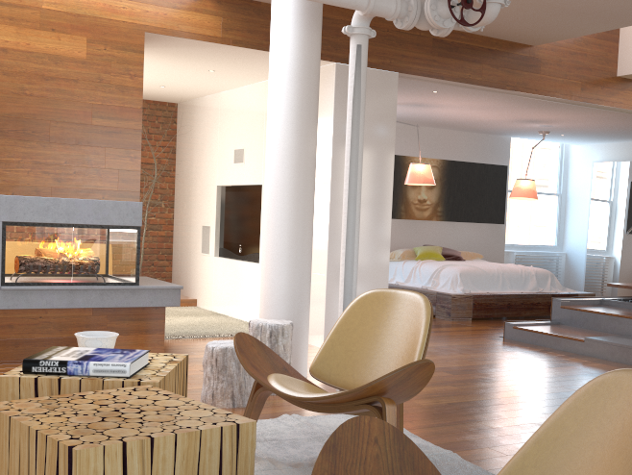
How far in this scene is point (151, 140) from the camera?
9.79 m

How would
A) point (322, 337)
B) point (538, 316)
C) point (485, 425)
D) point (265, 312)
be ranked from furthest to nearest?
1. point (538, 316)
2. point (322, 337)
3. point (265, 312)
4. point (485, 425)

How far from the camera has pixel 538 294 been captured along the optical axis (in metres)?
9.67

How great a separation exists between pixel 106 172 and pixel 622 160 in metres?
8.55

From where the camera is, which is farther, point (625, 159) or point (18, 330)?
point (625, 159)

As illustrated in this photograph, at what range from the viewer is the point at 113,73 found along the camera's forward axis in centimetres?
594

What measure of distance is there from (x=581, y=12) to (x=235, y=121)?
3503mm

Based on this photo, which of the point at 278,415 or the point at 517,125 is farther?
the point at 517,125

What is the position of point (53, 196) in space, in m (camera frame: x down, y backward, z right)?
(-0.27, -5.78, -1.73)

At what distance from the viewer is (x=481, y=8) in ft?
15.4

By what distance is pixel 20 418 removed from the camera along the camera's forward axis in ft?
7.08

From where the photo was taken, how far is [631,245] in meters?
11.9

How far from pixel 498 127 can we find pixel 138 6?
250 inches

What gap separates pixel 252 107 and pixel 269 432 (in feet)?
15.1

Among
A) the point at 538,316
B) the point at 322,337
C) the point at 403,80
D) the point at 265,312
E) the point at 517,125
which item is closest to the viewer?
the point at 265,312

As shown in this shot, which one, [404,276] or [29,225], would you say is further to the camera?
[404,276]

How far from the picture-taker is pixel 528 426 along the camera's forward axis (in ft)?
14.5

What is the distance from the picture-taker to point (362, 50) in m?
4.95

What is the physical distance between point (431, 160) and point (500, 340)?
446 centimetres

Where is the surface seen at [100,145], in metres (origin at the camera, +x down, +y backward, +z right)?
(-0.62, -5.92, -1.46)

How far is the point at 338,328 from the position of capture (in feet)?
12.8

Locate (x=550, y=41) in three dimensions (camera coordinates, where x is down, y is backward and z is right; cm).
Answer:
(-174, -755, 209)

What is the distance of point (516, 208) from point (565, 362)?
6484mm
